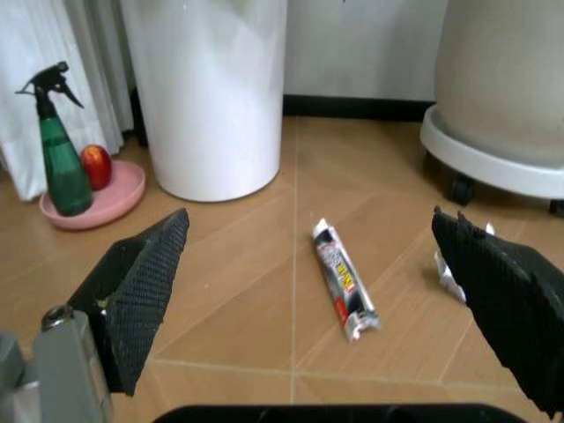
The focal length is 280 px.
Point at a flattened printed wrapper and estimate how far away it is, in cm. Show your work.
Position in the image: (345, 280)
Edges: (326, 284), (357, 272)
Apparent size = sqrt((357 - 326)**2 + (284 - 272)**2) = 33 px
Physical size ~ 5.5 cm
Distance from the camera = focal length * physical size / apparent size = 280 * 5.5 / 33 = 46.7 cm
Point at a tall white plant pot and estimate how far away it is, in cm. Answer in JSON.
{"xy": [207, 87], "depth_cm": 55.8}
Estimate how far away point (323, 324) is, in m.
0.448
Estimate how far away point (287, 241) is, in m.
0.582
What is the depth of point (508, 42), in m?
0.545
